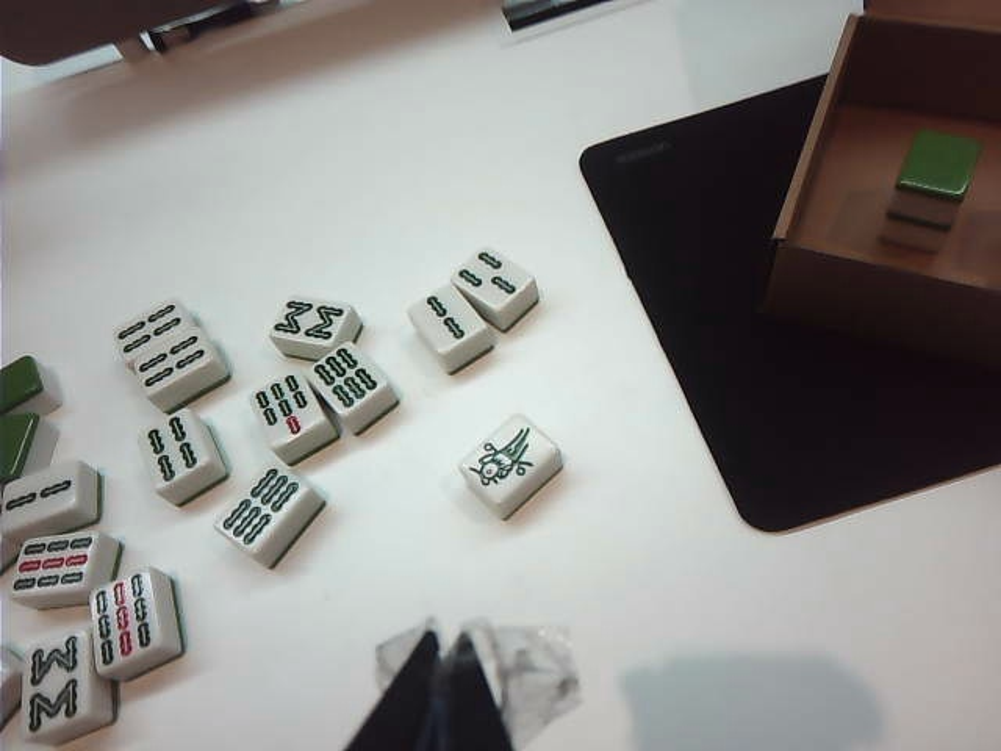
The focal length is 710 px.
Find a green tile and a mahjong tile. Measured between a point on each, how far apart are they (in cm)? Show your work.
Green tile: at (940, 160), depth ~ 37.1 cm
Mahjong tile: at (60, 567), depth ~ 36.1 cm
Offset across the image ~ 49.8 cm
Depth offset = 37.1 - 36.1 = 1.0 cm
Straight-line distance = sqrt(offset across the image**2 + depth offset**2) = sqrt(49.8**2 + 1.0**2) = 49.8 cm
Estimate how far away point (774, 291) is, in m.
0.377
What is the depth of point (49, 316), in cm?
49.3
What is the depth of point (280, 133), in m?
0.558
